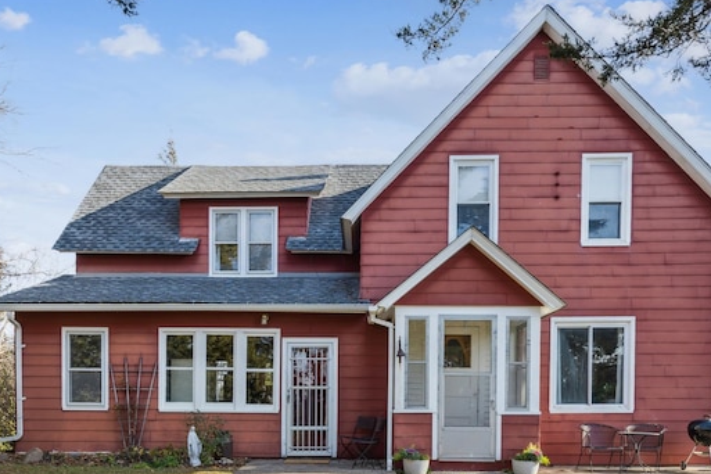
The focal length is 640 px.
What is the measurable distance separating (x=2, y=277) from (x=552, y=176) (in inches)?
578

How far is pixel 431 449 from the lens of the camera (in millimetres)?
10559

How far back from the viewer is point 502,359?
10576mm

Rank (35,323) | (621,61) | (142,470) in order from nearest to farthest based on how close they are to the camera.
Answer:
(621,61)
(142,470)
(35,323)

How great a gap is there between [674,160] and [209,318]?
363 inches

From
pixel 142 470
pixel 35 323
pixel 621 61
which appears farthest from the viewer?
pixel 35 323

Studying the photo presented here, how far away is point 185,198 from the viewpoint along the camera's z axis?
13526 mm

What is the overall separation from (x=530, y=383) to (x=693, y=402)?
341 centimetres

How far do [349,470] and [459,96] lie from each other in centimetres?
686

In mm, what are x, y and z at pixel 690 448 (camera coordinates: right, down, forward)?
(6081, 3831, 11244)

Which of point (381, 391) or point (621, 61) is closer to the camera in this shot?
point (621, 61)

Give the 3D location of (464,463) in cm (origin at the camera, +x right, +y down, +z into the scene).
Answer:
(183, 379, 1054)

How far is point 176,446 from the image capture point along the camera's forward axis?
12220 mm

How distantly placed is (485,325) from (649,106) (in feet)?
16.1

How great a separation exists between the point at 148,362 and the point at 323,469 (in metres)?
4.10

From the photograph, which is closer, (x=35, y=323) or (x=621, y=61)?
(x=621, y=61)

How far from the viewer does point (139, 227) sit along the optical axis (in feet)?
45.6

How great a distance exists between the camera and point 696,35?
22.8 feet

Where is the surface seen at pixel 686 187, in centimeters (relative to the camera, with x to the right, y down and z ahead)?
(611, -91, 1156)

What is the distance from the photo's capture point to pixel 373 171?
635 inches

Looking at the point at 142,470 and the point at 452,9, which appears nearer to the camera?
the point at 452,9

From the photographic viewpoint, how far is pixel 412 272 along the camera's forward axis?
11850mm

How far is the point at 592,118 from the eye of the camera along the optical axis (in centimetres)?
1177
